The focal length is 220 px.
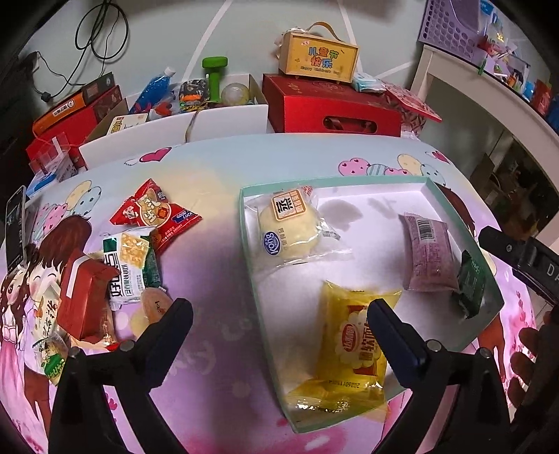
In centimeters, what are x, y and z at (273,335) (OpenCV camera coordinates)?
(-0.4, 7.8, 16.6)

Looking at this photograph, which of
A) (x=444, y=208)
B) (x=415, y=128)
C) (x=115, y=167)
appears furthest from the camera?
(x=415, y=128)

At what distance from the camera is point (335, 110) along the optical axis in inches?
15.81

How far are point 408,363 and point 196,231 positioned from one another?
0.217m

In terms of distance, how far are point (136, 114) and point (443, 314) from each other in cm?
72.0

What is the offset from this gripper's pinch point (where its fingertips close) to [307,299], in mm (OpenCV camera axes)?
(26, 18, 54)

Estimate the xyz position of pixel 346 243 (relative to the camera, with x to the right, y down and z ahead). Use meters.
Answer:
(0.073, 0.003, 0.221)

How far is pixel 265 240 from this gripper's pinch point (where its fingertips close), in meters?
0.055

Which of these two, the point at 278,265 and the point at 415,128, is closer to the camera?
the point at 278,265

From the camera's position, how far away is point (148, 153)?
29.8cm

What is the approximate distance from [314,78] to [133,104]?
1.836 feet

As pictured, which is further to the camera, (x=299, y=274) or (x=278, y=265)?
(x=299, y=274)

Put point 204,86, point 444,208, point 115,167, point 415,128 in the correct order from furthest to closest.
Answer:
point 415,128 > point 204,86 > point 115,167 > point 444,208

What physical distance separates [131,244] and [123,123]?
0.419 m

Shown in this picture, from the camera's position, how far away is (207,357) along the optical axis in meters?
0.151

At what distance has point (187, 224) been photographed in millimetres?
214

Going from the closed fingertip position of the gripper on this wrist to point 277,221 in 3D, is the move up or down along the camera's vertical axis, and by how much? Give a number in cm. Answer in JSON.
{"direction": "up", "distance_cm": 5.1}

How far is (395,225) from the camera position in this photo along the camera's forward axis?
0.242 meters

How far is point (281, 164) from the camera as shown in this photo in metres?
0.295

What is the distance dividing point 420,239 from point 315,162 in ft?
0.614

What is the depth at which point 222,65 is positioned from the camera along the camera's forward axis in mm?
421

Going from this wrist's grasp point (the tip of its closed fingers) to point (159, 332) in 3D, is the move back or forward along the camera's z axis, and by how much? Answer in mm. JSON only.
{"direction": "back", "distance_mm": 58}

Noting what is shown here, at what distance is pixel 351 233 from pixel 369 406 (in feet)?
0.575

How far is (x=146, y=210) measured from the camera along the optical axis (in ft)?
0.586

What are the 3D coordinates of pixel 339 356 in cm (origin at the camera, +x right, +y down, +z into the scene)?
(3.9, 7.3, 11.8)

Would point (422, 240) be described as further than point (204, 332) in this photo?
Yes

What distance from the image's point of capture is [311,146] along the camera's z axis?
331mm
